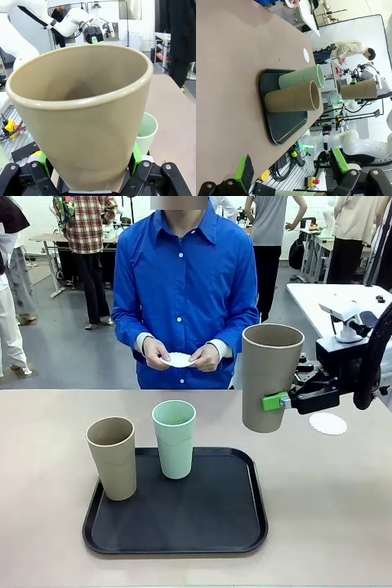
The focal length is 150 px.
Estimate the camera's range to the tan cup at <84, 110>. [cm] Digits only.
5.6
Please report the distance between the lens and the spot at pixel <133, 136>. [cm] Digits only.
8.2
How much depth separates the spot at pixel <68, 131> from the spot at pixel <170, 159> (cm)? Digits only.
33.6
